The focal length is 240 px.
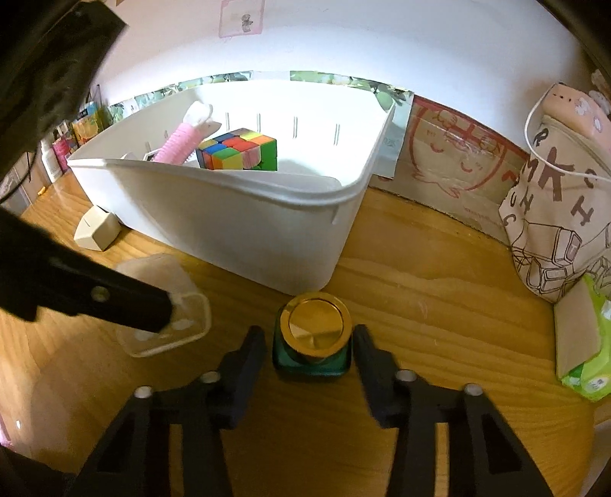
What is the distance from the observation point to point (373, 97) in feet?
0.717

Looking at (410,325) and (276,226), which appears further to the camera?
(410,325)

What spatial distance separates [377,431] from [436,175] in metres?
0.298

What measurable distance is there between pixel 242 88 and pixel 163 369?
13.83 inches

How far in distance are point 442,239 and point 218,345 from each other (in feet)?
0.682

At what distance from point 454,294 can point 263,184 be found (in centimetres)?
16.3

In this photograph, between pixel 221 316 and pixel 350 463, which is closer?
pixel 350 463

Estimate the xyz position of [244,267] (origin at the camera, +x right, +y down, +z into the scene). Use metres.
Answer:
(-0.041, -0.002, 0.143)

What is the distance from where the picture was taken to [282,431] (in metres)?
0.104

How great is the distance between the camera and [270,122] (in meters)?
0.289

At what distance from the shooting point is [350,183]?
8.0 cm

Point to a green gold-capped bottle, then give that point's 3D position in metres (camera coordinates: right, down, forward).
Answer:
[313,337], at (0.002, 0.027, 0.094)

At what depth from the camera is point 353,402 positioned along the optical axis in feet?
0.379

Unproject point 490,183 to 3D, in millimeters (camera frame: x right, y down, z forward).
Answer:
(245, -118, 234)

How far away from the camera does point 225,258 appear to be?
14.3 centimetres

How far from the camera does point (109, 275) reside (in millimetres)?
62

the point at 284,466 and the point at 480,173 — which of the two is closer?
the point at 284,466

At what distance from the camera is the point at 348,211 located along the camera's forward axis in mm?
94
